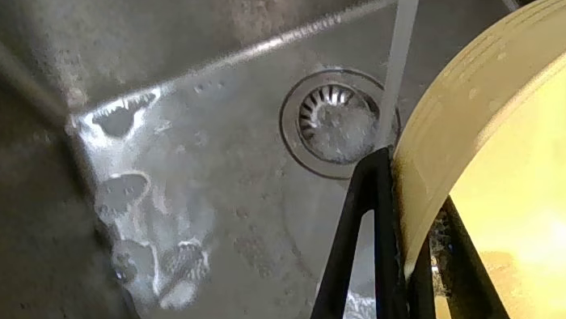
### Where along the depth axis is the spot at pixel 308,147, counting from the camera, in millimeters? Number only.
503

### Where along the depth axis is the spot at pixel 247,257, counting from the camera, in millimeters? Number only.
468

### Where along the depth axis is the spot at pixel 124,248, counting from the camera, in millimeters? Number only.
473

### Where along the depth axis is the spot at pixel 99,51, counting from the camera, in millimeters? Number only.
460

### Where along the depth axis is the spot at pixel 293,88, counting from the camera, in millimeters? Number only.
525

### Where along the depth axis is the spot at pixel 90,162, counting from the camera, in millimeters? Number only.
502

